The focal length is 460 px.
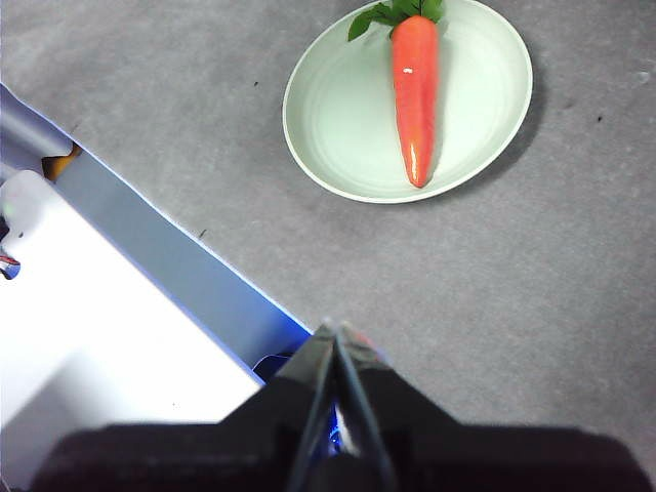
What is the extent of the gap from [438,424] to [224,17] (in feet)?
1.684

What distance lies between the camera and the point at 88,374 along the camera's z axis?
397mm

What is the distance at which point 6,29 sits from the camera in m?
0.601

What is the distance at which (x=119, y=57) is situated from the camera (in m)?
0.515

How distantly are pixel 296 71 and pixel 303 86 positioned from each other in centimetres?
1.6

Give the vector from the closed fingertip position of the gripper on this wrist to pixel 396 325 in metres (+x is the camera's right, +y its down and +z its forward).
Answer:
(0.043, 0.032, 0.197)

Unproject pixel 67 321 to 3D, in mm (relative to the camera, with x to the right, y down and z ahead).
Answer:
(-245, 70, 423)

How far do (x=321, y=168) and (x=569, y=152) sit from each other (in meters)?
0.188

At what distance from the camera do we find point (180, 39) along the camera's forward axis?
0.498m

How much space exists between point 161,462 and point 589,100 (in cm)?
38.6

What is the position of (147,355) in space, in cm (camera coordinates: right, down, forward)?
(-16.1, 9.4, 39.5)

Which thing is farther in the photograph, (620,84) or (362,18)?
(362,18)

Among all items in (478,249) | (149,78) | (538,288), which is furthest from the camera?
(149,78)

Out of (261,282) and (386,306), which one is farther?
(261,282)

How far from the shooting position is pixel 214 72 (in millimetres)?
467

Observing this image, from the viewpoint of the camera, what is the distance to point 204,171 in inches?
16.78

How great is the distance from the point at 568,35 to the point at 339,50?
0.624ft

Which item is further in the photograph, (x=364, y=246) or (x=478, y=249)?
(x=364, y=246)

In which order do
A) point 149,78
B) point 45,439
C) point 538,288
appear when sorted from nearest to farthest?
point 538,288, point 45,439, point 149,78

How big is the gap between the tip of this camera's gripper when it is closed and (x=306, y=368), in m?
0.034

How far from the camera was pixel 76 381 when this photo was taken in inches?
15.64

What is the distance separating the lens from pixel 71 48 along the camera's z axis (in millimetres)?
546

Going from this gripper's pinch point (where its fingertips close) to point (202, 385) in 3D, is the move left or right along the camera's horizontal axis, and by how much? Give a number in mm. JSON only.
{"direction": "left", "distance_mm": 109}

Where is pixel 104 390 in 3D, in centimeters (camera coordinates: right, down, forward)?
(-19.4, 12.2, 38.7)

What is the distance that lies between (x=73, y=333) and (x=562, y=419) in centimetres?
39.8

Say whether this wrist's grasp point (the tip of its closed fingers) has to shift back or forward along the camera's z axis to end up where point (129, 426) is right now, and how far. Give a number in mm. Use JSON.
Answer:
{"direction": "back", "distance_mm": 76}

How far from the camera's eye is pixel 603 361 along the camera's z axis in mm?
287
